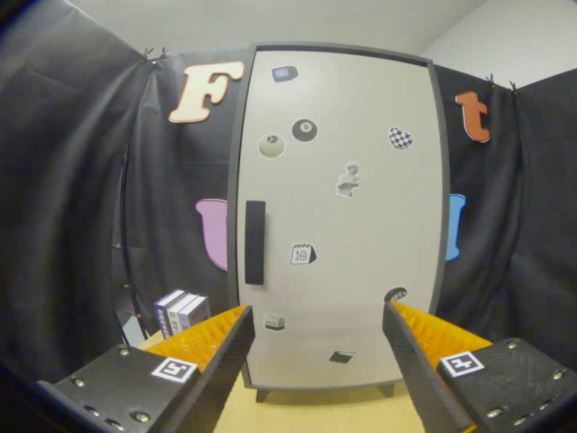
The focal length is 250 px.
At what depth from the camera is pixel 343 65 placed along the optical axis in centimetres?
37.1

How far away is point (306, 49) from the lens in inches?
14.79

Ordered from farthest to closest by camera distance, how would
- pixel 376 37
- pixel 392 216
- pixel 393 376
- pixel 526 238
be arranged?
1. pixel 376 37
2. pixel 526 238
3. pixel 393 376
4. pixel 392 216

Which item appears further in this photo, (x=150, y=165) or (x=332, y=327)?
(x=150, y=165)

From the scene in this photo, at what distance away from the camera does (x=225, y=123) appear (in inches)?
32.24

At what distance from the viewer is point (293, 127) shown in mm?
379

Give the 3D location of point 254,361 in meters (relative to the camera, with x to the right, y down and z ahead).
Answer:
(-0.081, 0.340, 0.429)

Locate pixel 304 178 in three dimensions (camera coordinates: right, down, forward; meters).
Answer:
(0.024, -0.068, 0.379)

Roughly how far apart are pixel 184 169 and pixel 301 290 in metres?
0.69

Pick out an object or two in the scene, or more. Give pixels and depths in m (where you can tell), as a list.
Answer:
- boxes (181,312): 0.594 m
- cabinet (345,215): 0.379 m
- counter (314,428)

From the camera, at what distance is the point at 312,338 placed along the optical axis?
41.2 cm

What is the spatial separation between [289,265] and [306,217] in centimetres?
9.2

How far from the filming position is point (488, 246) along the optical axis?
795mm

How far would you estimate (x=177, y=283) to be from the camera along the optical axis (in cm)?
86.9

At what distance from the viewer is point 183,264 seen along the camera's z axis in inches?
34.01

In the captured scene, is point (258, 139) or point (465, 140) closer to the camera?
point (258, 139)

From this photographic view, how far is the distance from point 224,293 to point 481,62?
7.202 feet

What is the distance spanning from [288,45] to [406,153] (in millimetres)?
332
